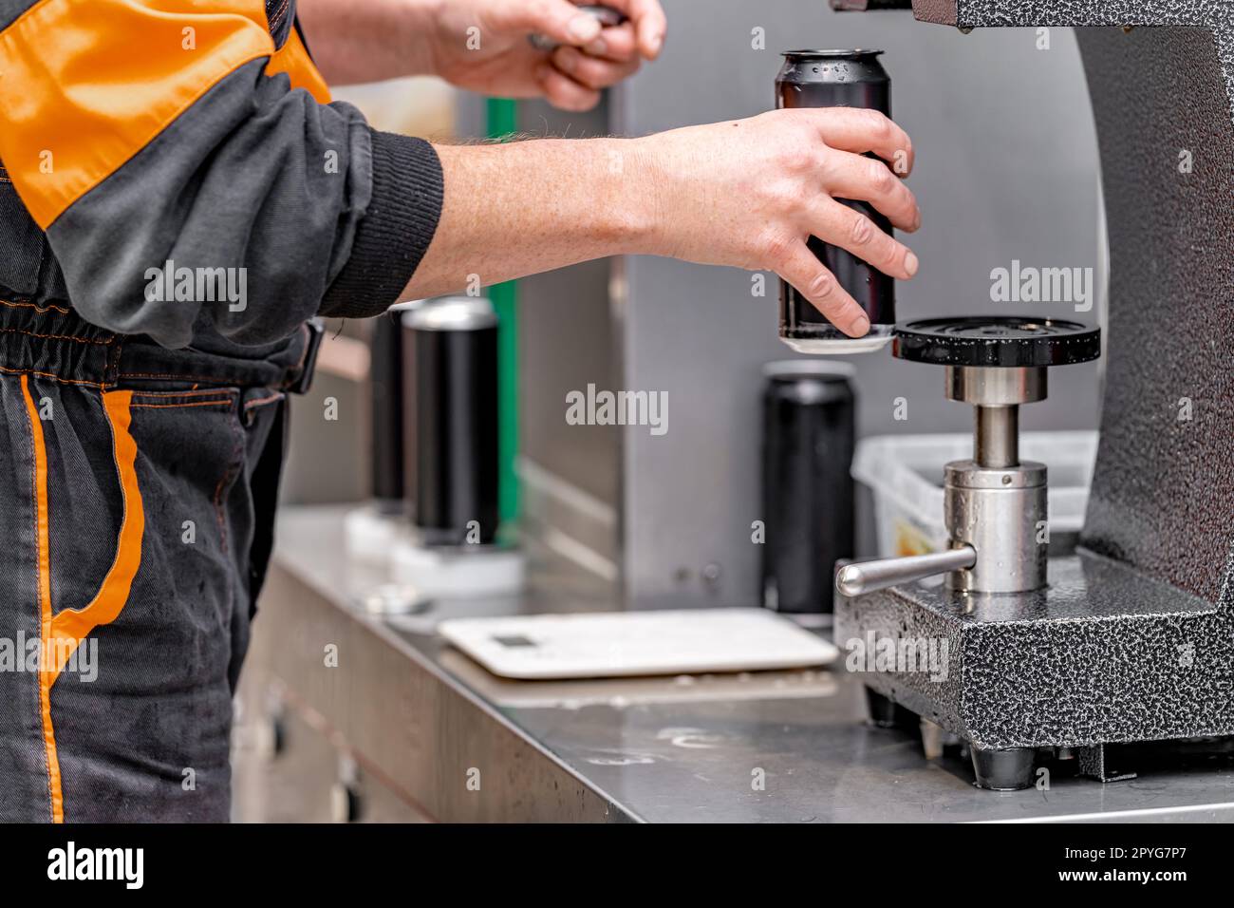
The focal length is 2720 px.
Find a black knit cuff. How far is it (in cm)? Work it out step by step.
Pixel: (389, 229)
Endpoints: (354, 317), (423, 140)
Apparent size = sqrt((423 - 354)**2 + (317 - 140)**2) = 190 px
True size ~ 10.2 cm
Distance = focal length * true size / apparent size = 2720 * 10.2 / 190 = 146.0 cm
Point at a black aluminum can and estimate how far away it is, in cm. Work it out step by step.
Pixel: (847, 268)
Endpoints: (834, 50), (839, 352)
Apparent size = sqrt((839 - 834)**2 + (352 - 50)**2) = 302 px
True size ~ 16.8 cm
Distance = focal length * true size / apparent size = 2720 * 16.8 / 302 = 151.3 cm
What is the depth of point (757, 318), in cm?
199.8
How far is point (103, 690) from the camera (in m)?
1.512
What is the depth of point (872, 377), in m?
2.025
